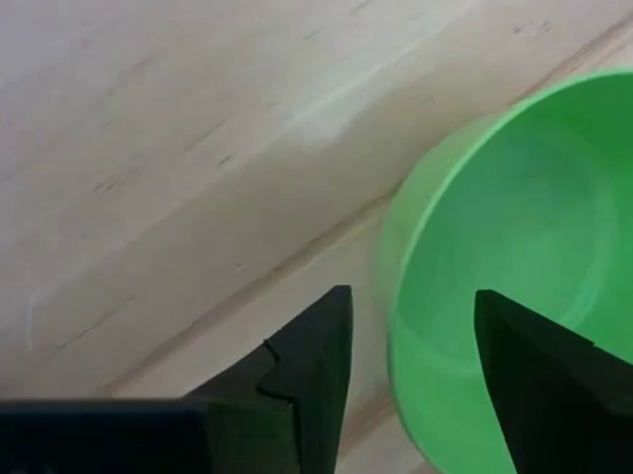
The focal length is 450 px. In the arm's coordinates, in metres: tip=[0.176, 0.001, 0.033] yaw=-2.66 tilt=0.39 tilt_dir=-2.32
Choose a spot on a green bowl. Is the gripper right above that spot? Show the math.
Green bowl: pixel (579, 207)
Spot straight below the gripper: (364, 266)
Gap right in the picture ≈ 0.078 m
Gap up in the picture ≈ 0.015 m
Picture right, in the arm's axes = (cos(yaw), sin(yaw)) = (cos(-2.66), sin(-2.66)) = (-0.886, -0.463)
Picture up, in the arm's axes = (-sin(yaw), cos(yaw)) = (0.463, -0.886)
Move = gap right × picture right + gap up × picture up = 0.078 × (-0.886, -0.463) + 0.015 × (0.463, -0.886) = (-0.062, -0.049) m
New position = tip + move = (0.176, 0.001) + (-0.062, -0.049) = (0.114, -0.048) m
Distance to move = √((-0.062)² + (-0.049)²) = 0.079 m
Lined up (within 0.02 m)? 0.079 ≥ 0.02, so no
